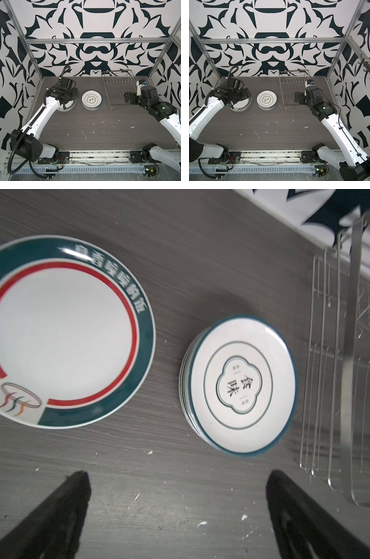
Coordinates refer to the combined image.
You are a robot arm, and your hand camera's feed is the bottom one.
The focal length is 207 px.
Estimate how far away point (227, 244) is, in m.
0.365
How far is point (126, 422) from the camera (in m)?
0.291
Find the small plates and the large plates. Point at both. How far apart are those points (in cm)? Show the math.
Small plates: pixel (240, 388), depth ~ 31.4 cm
Large plates: pixel (51, 333), depth ~ 24.3 cm
Offset across the image ~ 25.2 cm
Depth offset = 31.4 - 24.3 = 7.1 cm
Distance = sqrt(offset across the image**2 + depth offset**2) = sqrt(25.2**2 + 7.1**2) = 26.2 cm
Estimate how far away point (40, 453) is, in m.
0.257
